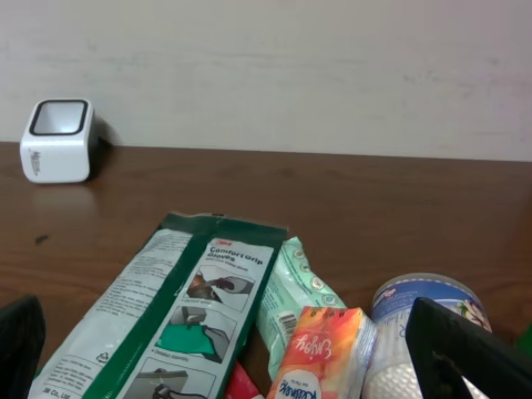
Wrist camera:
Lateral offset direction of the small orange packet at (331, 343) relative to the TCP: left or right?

Right

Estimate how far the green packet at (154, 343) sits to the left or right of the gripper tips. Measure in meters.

0.049 m left

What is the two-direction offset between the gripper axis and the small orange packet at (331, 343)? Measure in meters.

0.069 m right, 0.106 m down

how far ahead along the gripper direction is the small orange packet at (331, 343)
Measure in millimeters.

About 96 mm

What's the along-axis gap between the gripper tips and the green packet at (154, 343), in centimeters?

About 11.8 cm

